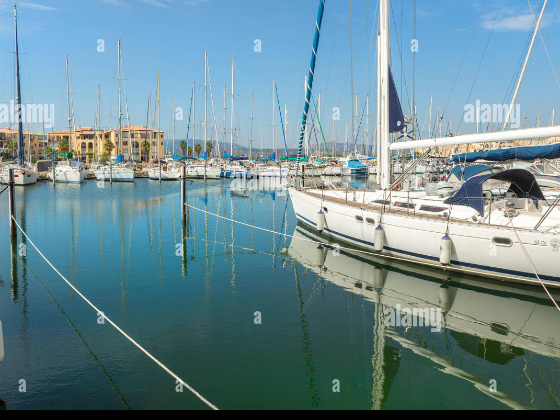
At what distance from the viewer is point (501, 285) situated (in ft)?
42.7

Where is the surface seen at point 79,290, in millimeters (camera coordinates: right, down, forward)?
(-5910, 2359, 12237)

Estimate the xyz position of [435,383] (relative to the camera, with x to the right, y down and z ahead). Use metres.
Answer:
(2.79, 3.11, 7.81)

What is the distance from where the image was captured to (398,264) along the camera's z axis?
15.4 metres

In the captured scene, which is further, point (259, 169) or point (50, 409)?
point (259, 169)

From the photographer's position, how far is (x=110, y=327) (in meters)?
9.58

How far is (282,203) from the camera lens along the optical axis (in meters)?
34.5

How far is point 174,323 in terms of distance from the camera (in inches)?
392

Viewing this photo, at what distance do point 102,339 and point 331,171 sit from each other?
44.7 meters

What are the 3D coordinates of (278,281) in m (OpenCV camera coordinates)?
(-0.06, 2.31, 13.81)

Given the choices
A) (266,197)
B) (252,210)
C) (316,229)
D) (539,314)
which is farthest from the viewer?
(266,197)

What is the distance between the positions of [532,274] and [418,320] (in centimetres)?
413

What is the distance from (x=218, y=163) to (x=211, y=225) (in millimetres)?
40314

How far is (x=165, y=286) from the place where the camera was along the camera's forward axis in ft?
42.2

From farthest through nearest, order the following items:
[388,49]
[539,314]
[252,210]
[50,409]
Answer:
1. [252,210]
2. [388,49]
3. [539,314]
4. [50,409]

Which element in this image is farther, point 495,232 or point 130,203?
point 130,203

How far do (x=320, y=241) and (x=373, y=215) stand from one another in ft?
14.5

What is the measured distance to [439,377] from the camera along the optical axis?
8.02m

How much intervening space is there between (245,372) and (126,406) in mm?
2195

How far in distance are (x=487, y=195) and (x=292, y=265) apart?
711 centimetres

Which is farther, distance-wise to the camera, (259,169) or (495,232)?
(259,169)

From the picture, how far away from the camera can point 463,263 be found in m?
13.4

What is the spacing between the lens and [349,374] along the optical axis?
795 centimetres
